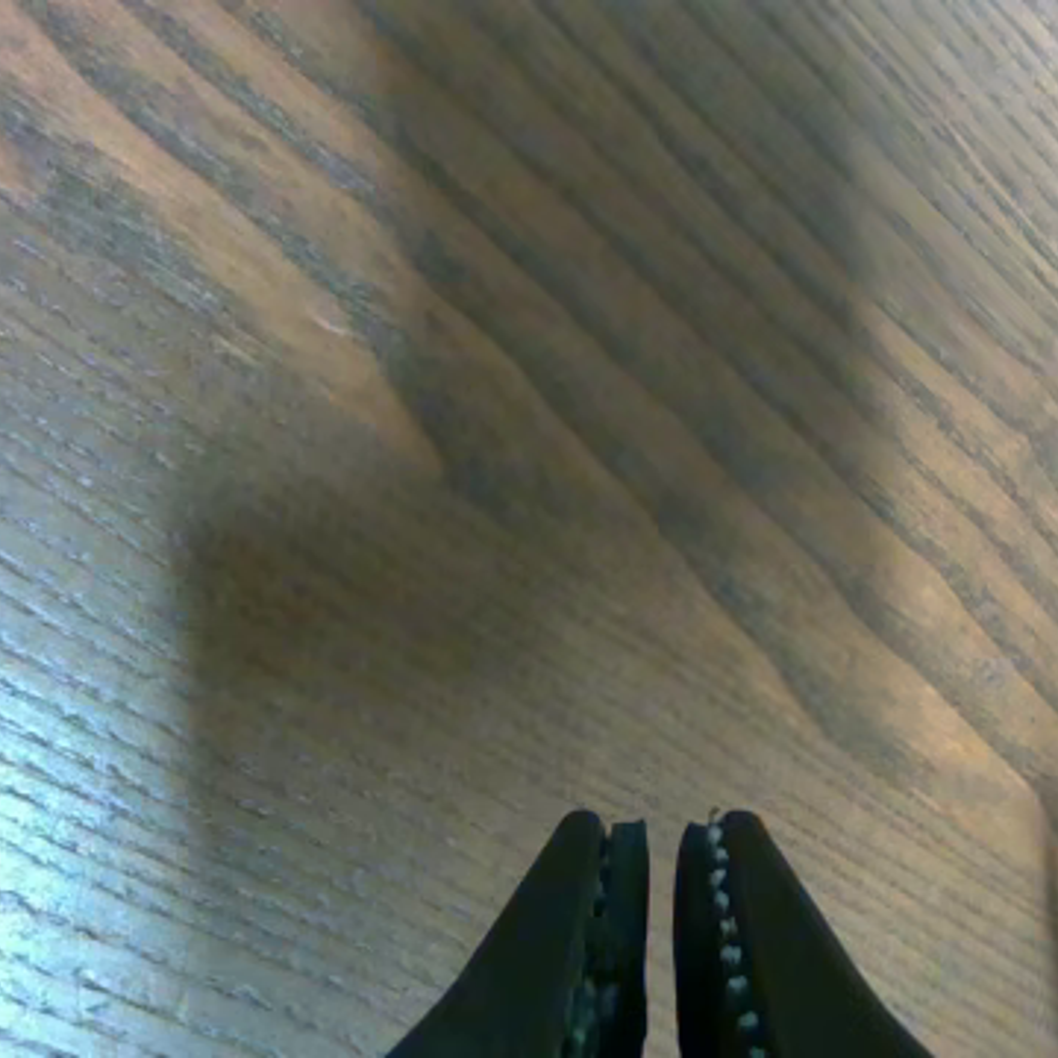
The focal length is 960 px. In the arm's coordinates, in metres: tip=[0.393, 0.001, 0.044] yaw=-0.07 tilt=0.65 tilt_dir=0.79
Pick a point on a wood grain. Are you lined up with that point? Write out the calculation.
Wood grain: at (459, 415)
Spot straight below the gripper: (500, 758)
Error right in the picture ~ -0.008 m
Error up in the picture ~ 0.052 m
Picture right, in the arm's axes = (cos(yaw), sin(yaw)) = (cos(-0.07), sin(-0.07)) = (0.998, -0.070)
Picture up, in the arm's axes = (-sin(yaw), cos(yaw)) = (0.070, 0.998)
Move = error right * picture right + error up * picture up = -0.008 * (0.998, -0.070) + 0.052 * (0.070, 0.998) = (-0.004, 0.052) m
Goal = tip + move = (0.393, 0.001) + (-0.004, 0.052) = (0.389, 0.053) m
Distance to move = sqrt((-0.004)**2 + 0.052**2) = 0.052 m
Lined up (within 0.02 m)? 0.052 >= 0.02, so no
